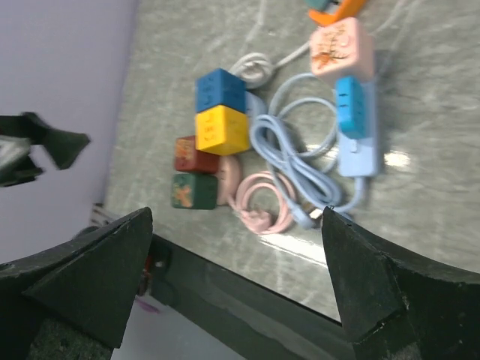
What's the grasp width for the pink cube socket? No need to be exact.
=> ~0.08 m
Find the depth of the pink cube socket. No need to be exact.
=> ~0.32 m
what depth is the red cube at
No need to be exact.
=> ~0.47 m
